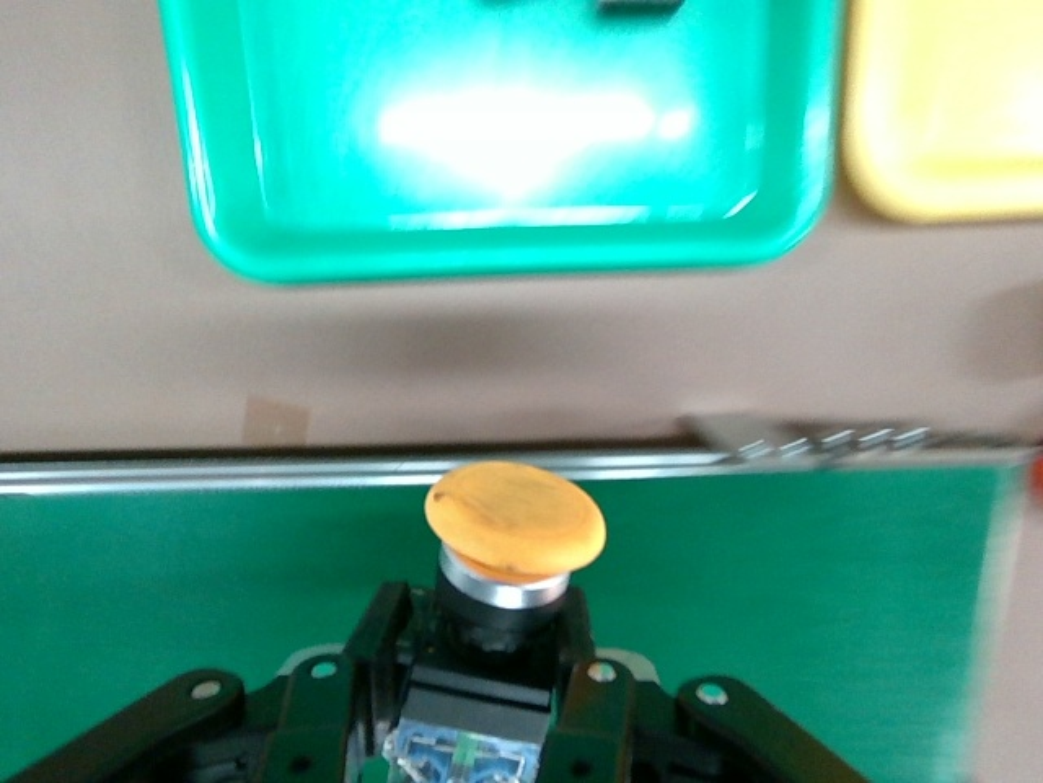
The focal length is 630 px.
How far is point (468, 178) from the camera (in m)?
0.27
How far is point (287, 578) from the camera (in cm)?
23.3
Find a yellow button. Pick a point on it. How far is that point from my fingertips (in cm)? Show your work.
Where the fingertips would meet: pixel (484, 624), depth ≈ 16.4 cm
Yellow button: pixel (523, 522), depth ≈ 13.5 cm
Ahead = object depth − fingertip depth = 13.5 − 16.4 = -2.9 cm
Right of the fingertips ≈ 1.0 cm
Down from the fingertips ≈ -3.2 cm
Straight-line distance = √(ahead² + right² + down²) = √((-2.9)² + 1.0² + (-3.2)²) = 4.4 cm
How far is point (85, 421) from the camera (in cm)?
29.0
